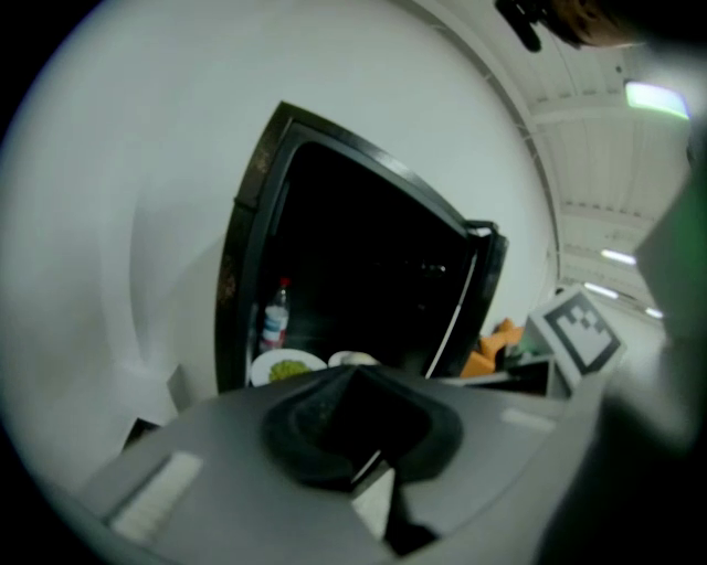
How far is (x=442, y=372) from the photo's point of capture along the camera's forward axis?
0.918 feet

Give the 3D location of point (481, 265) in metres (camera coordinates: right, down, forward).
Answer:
(0.231, -0.032, 0.261)

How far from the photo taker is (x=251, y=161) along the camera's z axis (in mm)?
109

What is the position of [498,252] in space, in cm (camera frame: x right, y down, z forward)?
(25.8, -5.5, 24.1)

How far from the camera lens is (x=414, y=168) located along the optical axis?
553 mm

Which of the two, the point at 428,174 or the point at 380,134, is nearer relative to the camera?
the point at 380,134

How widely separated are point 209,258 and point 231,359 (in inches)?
15.80

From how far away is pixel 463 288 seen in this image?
0.952 feet

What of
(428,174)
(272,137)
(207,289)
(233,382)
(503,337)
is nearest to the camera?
(272,137)

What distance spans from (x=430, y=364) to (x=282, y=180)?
39.2 cm

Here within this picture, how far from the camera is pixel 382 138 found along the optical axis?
1.562 ft

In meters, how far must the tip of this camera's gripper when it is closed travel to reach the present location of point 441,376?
0.271

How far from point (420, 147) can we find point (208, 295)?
924mm

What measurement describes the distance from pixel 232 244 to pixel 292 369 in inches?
10.28

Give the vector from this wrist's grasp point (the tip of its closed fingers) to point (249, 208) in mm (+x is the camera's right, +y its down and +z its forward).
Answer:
(-97, -116, 9)

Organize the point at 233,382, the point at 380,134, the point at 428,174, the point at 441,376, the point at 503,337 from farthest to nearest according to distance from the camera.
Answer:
the point at 503,337 → the point at 428,174 → the point at 380,134 → the point at 441,376 → the point at 233,382

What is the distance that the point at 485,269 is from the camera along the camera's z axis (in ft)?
0.817

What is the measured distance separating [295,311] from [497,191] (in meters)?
1.374

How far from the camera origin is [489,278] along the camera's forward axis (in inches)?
9.79

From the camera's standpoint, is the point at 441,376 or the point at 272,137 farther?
the point at 441,376

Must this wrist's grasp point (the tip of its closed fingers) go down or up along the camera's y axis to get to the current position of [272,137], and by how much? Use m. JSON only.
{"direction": "up", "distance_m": 0.182}

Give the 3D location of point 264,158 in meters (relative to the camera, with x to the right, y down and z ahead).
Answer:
(-0.077, -0.107, 0.113)

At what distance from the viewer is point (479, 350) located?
100.4 cm

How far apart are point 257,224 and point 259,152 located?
0.064 metres

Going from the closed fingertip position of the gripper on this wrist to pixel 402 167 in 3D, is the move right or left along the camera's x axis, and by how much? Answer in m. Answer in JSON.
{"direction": "right", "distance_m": 0.049}

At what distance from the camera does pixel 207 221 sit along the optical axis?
35.6cm
